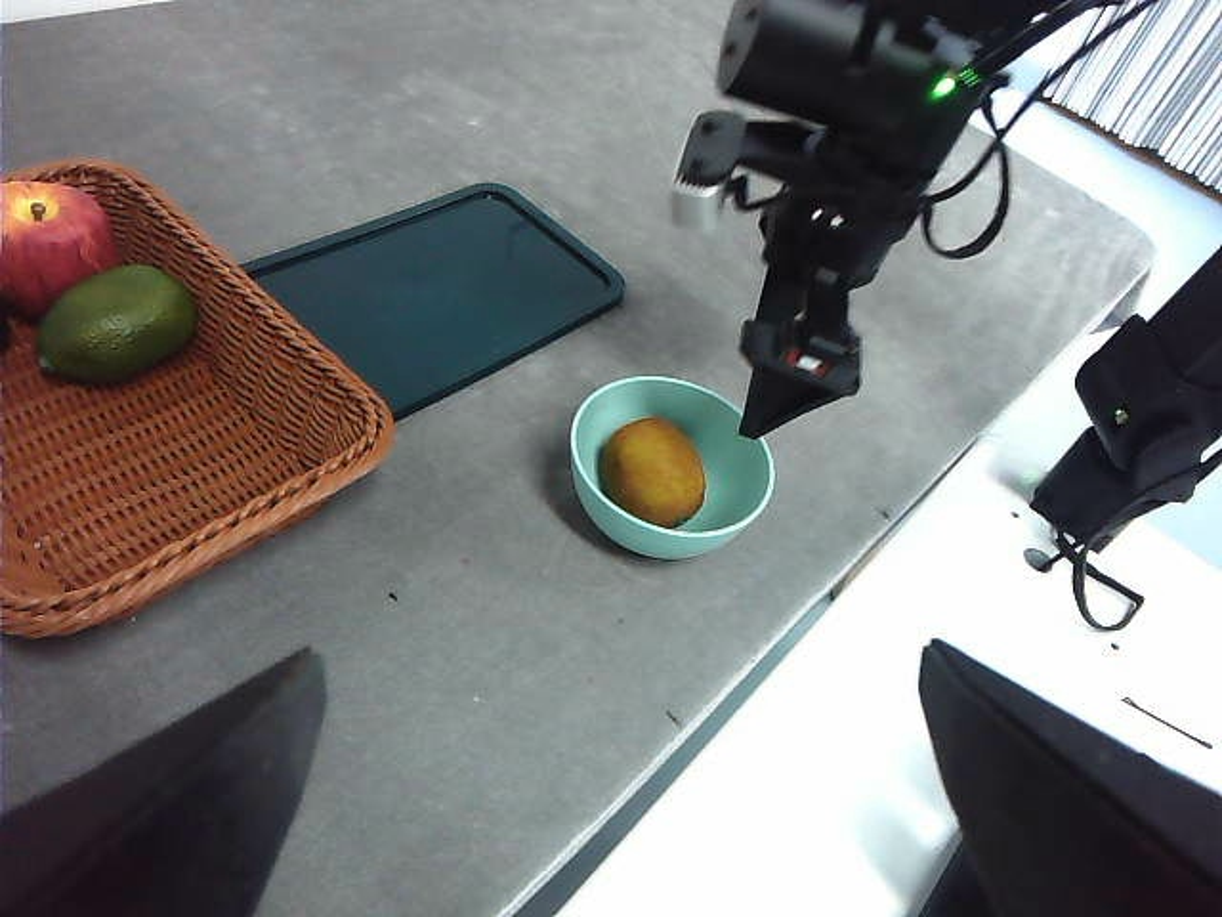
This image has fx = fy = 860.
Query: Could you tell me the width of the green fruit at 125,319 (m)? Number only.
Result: 0.055
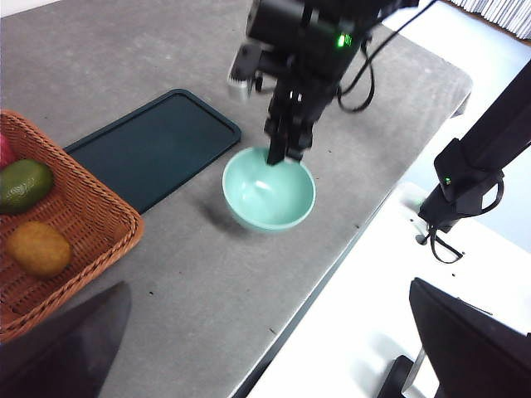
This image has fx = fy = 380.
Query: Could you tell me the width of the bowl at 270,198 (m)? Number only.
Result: 0.128
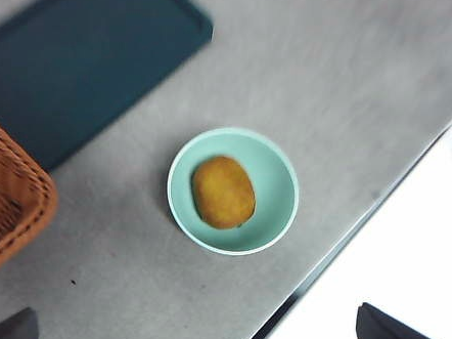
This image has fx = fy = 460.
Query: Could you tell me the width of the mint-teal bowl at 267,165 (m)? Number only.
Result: 0.122
